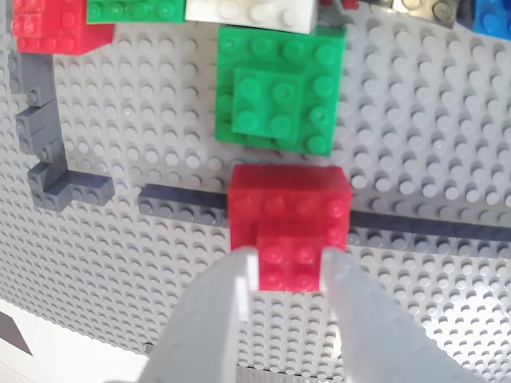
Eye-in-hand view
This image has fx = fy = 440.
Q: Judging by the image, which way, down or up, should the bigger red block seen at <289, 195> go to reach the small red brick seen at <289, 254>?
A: down
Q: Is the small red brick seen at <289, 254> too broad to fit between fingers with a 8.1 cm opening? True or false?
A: False
